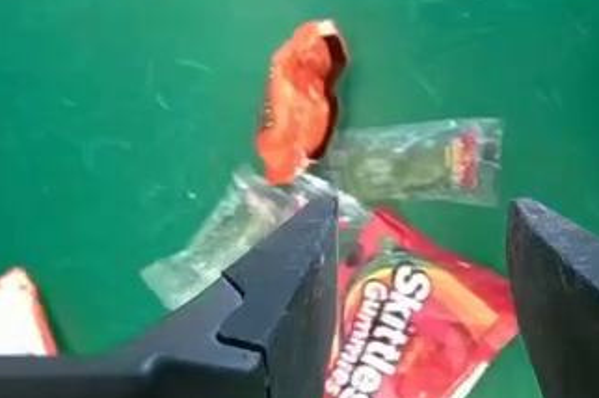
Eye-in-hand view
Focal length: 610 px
Cutting a strip off one side of this photo to lose the red pack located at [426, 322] but keep the orange packet located at [298, 116], which side should I cut, left or right? Return JSON. Answer: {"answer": "right"}
Which side should I shove the red pack from, right or left, so it slides out of the frame across the closer side edge? Return JSON. Answer: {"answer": "left"}
Sorting the orange packet located at [298, 116] and the red pack by pixel row counted from the top, largest first, which ends up first in the list: the orange packet located at [298, 116] or the red pack? Return JSON. Answer: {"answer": "the red pack"}
If the image were displayed upside down on a monitor, which of the orange packet located at [298, 116] or the red pack would a viewer see further up the screen? Return JSON. Answer: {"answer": "the red pack"}
